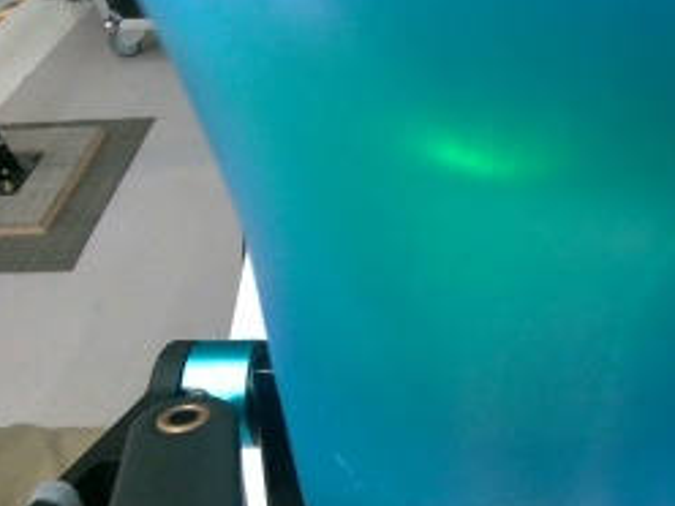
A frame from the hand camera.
The camera's distance to the point at (126, 240) comes out to 1.66 metres.
The camera's distance to the point at (42, 150) comes out to 2.03 metres.
From the lens, the point at (401, 12) is about 0.04 metres away.
The point at (63, 379) is at a depth of 1.34 metres.
The distance from the point at (20, 159) to the point at (327, 452) is 2.19 metres.
Depth comparison of the point at (20, 159) and the point at (327, 452): the farther is the point at (20, 159).
